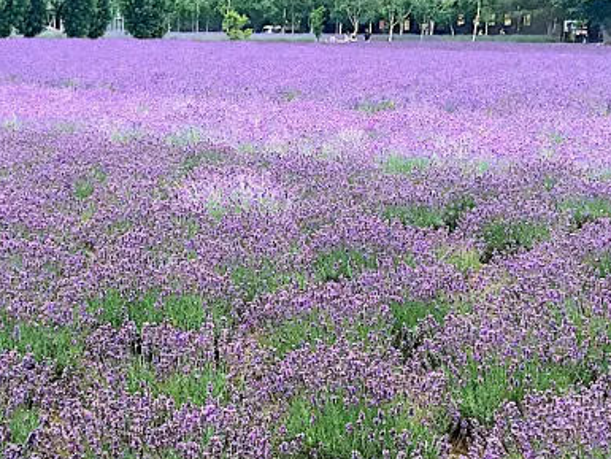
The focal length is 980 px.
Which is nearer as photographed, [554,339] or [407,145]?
[554,339]

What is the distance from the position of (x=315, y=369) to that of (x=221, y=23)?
54971 mm

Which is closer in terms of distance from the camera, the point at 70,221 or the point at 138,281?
the point at 138,281

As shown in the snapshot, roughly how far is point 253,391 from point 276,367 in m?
0.28

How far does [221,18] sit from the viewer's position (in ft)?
179

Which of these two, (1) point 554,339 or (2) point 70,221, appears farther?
(2) point 70,221

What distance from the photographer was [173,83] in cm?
1409

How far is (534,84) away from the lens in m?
13.8

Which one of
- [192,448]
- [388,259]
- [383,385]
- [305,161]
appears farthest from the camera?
[305,161]

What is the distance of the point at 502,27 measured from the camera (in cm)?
5878

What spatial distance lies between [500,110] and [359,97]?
2.06 meters

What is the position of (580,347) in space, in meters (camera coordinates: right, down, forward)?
(1.00, 0.43, 3.65)

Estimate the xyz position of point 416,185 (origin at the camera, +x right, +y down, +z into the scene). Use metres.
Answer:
(0.71, -0.29, 6.40)

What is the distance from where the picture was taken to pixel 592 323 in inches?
148

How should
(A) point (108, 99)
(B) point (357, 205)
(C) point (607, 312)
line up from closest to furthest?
(C) point (607, 312) < (B) point (357, 205) < (A) point (108, 99)

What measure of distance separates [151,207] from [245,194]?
0.60 m

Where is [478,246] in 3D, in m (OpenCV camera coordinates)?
(0.95, 0.10, 5.51)

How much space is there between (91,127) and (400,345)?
236 inches

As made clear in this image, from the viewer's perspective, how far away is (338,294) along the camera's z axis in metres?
3.97

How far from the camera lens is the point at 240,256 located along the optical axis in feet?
14.8

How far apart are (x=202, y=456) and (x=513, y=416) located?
3.18 ft

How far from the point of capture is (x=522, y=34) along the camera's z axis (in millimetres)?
56312

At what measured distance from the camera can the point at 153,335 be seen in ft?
11.6
